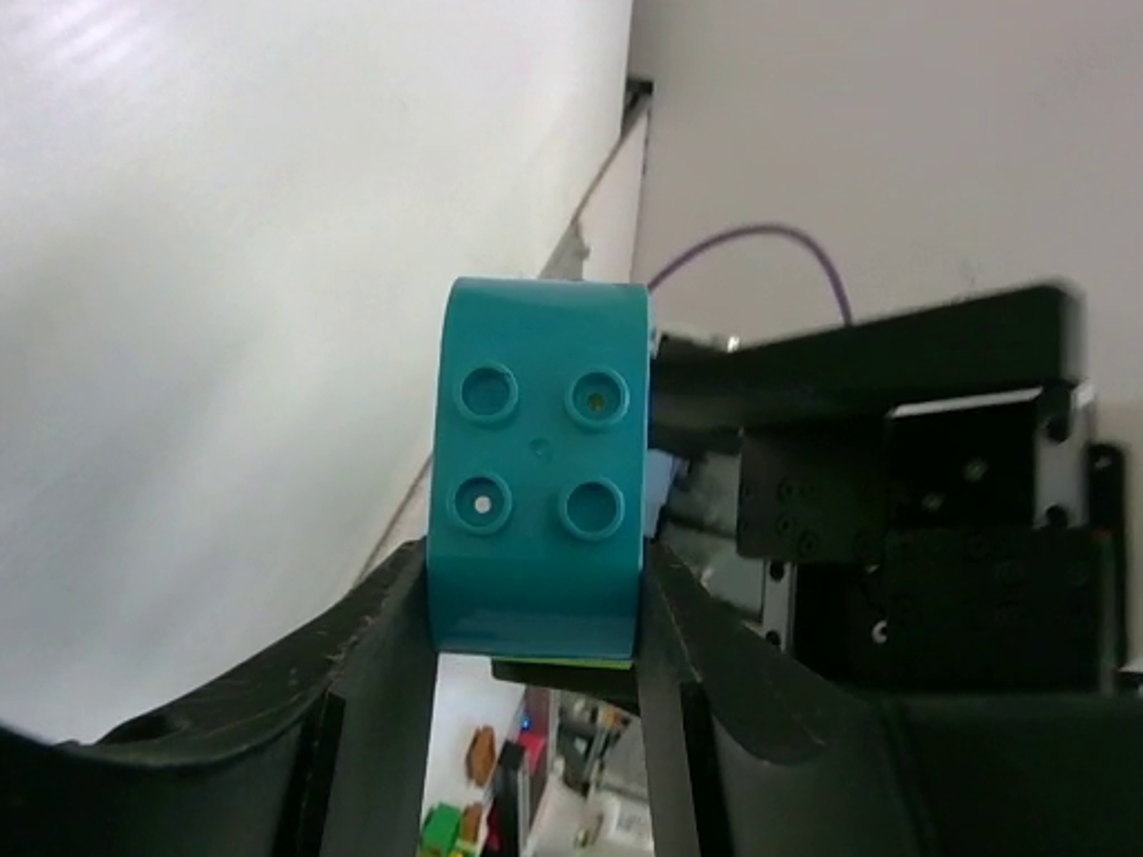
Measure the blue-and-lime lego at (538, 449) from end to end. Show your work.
True span ≈ 5.9 cm
Opposite edges: (530, 659), (546, 282)
Span in pixels = √((546 − 530)² + (659 − 282)²) = 377 px
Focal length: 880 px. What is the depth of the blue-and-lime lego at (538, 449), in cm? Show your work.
Depth = focal length × true span ÷ span in pixels = 880 × 5.9 ÷ 377 = 13.8 cm
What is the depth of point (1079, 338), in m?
0.185
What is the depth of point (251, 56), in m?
0.252
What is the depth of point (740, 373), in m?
0.208
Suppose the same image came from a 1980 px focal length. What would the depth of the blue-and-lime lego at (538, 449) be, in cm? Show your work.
Depth = focal length × true span ÷ span in pixels = 1980 × 5.9 ÷ 377 = 31.0 cm
